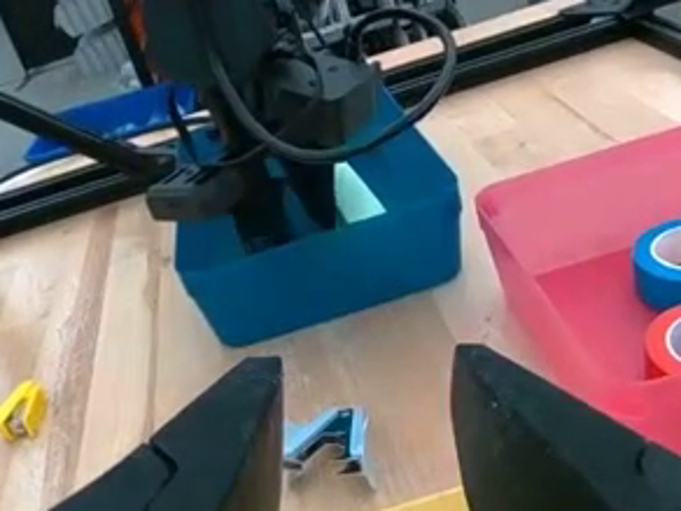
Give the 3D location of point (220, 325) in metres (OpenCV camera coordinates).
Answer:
(-0.078, 0.045, 0.479)

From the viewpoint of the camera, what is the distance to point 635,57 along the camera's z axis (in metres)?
0.722

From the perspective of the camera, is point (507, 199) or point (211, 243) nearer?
point (507, 199)

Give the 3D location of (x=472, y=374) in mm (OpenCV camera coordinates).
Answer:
(16, 15, 96)

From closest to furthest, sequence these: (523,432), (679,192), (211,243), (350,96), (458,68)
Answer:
(523,432) < (350,96) < (679,192) < (211,243) < (458,68)

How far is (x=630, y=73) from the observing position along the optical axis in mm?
694

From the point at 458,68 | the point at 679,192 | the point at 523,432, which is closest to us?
the point at 523,432

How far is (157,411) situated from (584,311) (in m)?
0.261

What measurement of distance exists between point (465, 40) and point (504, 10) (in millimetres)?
2610

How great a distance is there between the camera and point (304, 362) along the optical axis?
464 mm

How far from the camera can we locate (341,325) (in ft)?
1.596

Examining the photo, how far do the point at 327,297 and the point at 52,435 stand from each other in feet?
0.637

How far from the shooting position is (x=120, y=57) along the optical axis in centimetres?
271.4

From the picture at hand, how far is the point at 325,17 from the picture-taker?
7.451 ft

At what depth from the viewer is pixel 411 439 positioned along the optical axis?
390 millimetres

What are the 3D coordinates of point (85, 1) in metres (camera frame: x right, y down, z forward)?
(-0.897, -0.889, 2.564)

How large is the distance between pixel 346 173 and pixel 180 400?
8.00 inches

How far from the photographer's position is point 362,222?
1.500 feet

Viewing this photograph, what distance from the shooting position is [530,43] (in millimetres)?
775

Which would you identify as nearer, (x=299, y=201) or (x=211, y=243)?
(x=299, y=201)

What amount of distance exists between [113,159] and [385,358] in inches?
15.71

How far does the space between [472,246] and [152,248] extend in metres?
0.278
